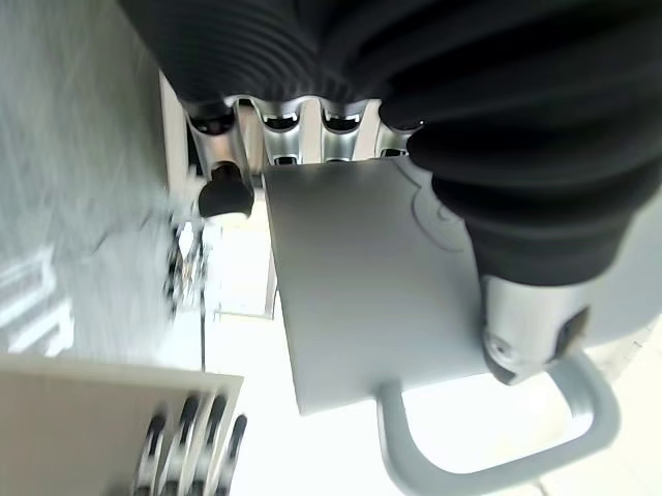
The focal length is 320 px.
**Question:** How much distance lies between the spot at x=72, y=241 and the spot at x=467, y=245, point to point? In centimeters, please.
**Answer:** 147.7

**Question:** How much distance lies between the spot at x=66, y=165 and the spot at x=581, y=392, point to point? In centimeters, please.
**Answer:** 147.0

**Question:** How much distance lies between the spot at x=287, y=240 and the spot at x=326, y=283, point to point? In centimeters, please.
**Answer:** 1.8

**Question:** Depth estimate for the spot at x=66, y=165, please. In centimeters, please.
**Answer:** 110.0

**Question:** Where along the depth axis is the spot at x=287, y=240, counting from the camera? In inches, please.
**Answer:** 3.7

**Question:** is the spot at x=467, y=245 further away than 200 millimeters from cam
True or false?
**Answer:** false

